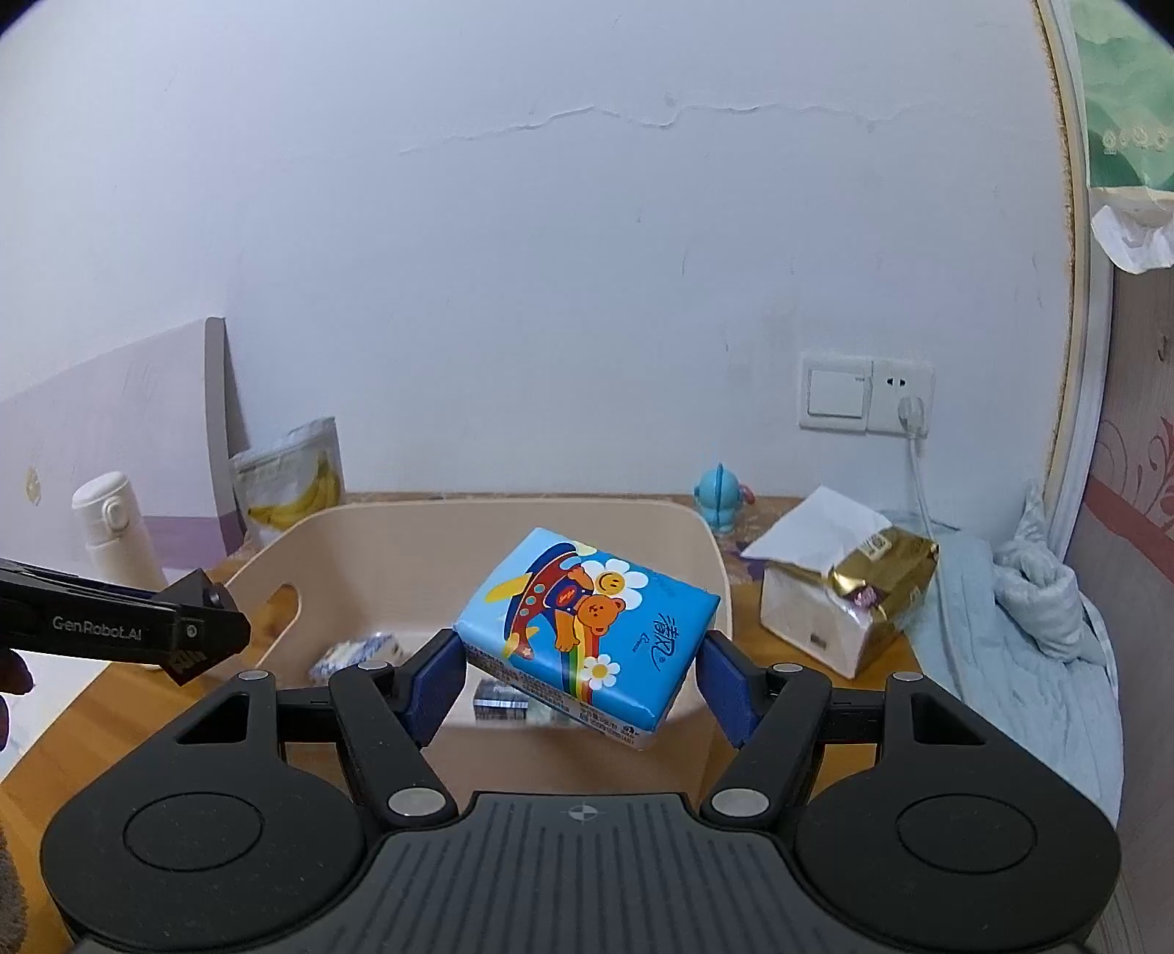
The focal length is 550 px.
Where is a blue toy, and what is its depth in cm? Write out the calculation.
Position in the image: (719, 494)
Edges: (700, 480), (736, 514)
Span in pixels = sqrt((736 - 700)^2 + (514 - 480)^2) = 50 px
Actual span ≈ 5.1 cm
Distance from the camera = focal length * actual span / span in pixels = 550 * 5.1 / 50 = 56.1 cm
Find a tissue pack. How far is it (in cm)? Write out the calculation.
Position in the image: (601, 637)
Edges: (545, 701), (617, 554)
Span in pixels = sqrt((617 - 545)^2 + (701 - 554)^2) = 164 px
Actual span ≈ 4.2 cm
Distance from the camera = focal length * actual span / span in pixels = 550 * 4.2 / 164 = 14.1 cm
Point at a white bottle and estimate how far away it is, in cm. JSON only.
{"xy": [119, 548], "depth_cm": 33.3}
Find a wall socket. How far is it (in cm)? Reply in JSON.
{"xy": [894, 379], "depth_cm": 55.4}
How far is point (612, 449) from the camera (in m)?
0.65
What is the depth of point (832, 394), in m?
0.58
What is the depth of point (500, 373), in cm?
63.2
